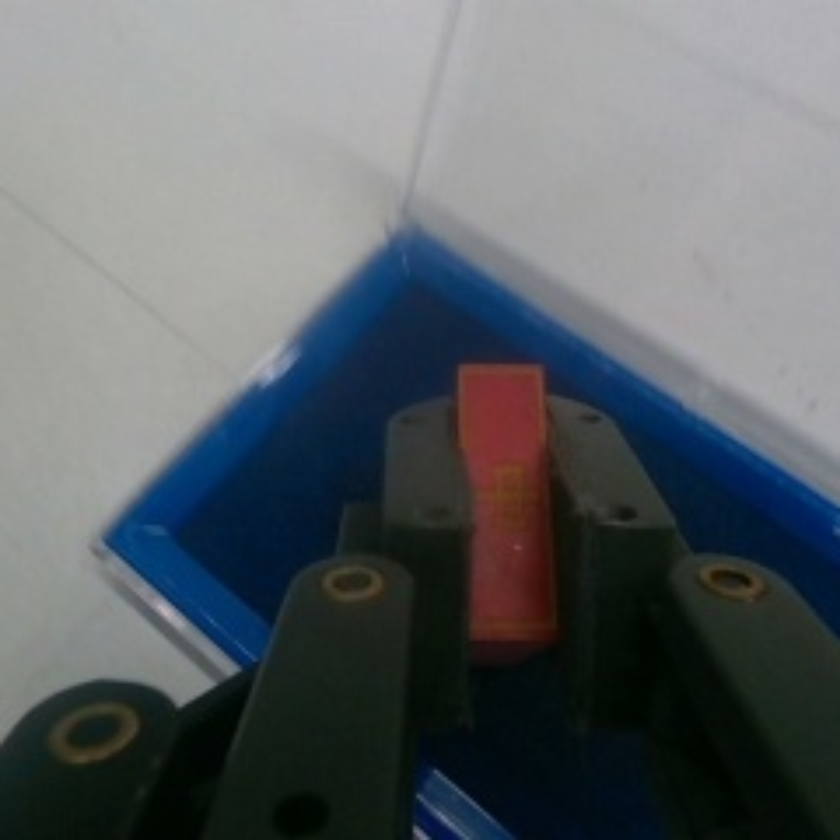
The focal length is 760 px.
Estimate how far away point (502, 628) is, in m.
0.086
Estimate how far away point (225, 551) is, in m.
0.128
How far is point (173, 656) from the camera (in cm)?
13.7
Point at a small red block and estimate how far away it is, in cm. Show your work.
Position in the image: (509, 502)
Opposite edges: (500, 364), (513, 657)
Span in the image = sqrt((513 - 500)^2 + (657 - 364)^2) = 293 px
Real span: about 3.6 cm
Depth = focal length * real span / span in the image = 760 * 3.6 / 293 = 9.3 cm
